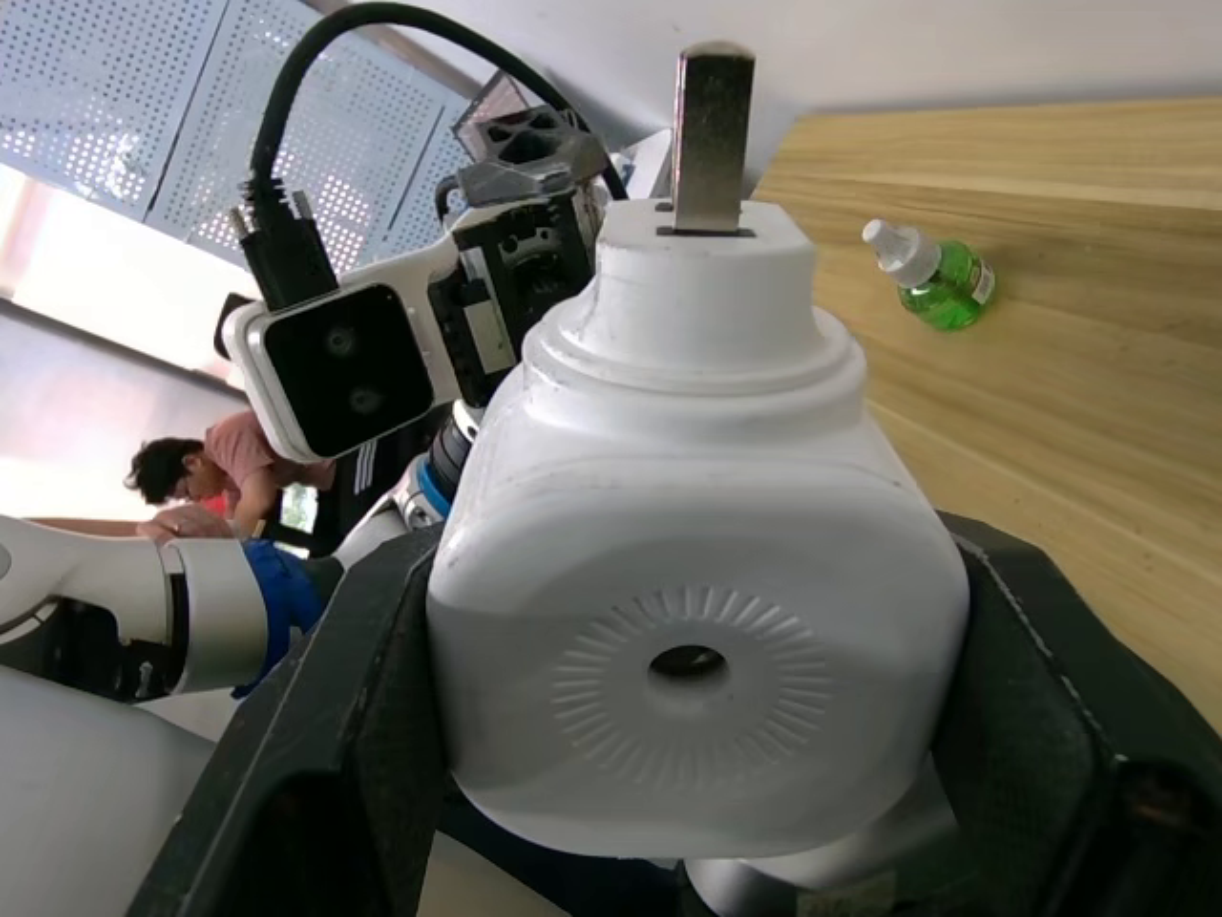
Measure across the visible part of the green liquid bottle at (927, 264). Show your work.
Real size ≈ 3.6 cm
Edges: (903, 303), (941, 243)
Size in the image = √((941 − 903)² + (303 − 243)²) = 71 px
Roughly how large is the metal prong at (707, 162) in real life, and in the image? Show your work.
Real size ≈ 1.7 cm
Edges: (702, 232), (718, 43)
Size in the image = √((718 − 702)² + (232 − 43)²) = 190 px
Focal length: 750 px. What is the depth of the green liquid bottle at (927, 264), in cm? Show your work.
Distance from the camera = focal length × real size ÷ size in the image = 750 × 3.6 ÷ 71 = 38.0 cm
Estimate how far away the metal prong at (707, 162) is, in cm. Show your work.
Distance from the camera = focal length × real size ÷ size in the image = 750 × 1.7 ÷ 190 = 6.7 cm
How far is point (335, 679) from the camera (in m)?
0.064
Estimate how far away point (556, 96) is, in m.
0.233
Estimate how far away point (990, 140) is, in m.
0.440
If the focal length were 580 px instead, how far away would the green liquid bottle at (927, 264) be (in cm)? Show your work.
Distance from the camera = focal length × real size ÷ size in the image = 580 × 3.6 ÷ 71 = 29.4 cm
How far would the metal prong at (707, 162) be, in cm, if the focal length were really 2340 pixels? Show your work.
Distance from the camera = focal length × real size ÷ size in the image = 2340 × 1.7 ÷ 190 = 20.9 cm
